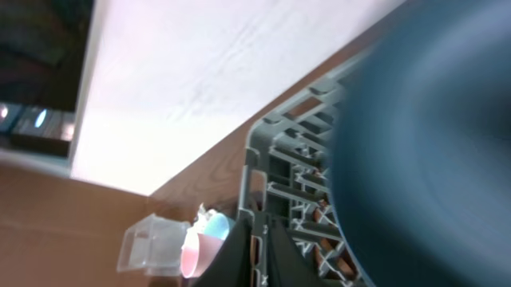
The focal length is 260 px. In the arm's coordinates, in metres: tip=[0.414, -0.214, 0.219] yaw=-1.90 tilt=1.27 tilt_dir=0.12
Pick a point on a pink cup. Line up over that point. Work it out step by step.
Pink cup: at (201, 246)
Spot straight below the gripper: (486, 283)
Error right in the picture: about -0.350 m
Error up in the picture: about 0.078 m
Picture right, in the arm's axes = (cos(yaw), sin(yaw)) = (cos(-1.90), sin(-1.90)) = (-0.323, -0.946)
Picture up, in the arm's axes = (-sin(yaw), cos(yaw)) = (0.946, -0.323)
Move = error right * picture right + error up * picture up = -0.350 * (-0.323, -0.946) + 0.078 * (0.946, -0.323) = (0.187, 0.306) m
Goal = tip + move = (0.414, -0.214) + (0.187, 0.306) = (0.601, 0.092) m
Length of the move = sqrt(0.187^2 + 0.306^2) = 0.359 m
Lined up already (within 0.02 m)? 0.359 >= 0.02, so no
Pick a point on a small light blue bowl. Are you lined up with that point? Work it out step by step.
Small light blue bowl: at (220, 223)
Spot straight below the gripper: (486, 283)
Error right in the picture: about -0.371 m
Error up in the picture: about 0.131 m
Picture right, in the arm's axes = (cos(yaw), sin(yaw)) = (cos(-1.90), sin(-1.90)) = (-0.323, -0.946)
Picture up, in the arm's axes = (-sin(yaw), cos(yaw)) = (0.946, -0.323)
Move = error right * picture right + error up * picture up = -0.371 * (-0.323, -0.946) + 0.131 * (0.946, -0.323) = (0.244, 0.309) m
Goal = tip + move = (0.414, -0.214) + (0.244, 0.309) = (0.658, 0.095) m
Length of the move = sqrt(0.244^2 + 0.309^2) = 0.394 m
Lined up (within 0.02 m)? 0.394 >= 0.02, so no
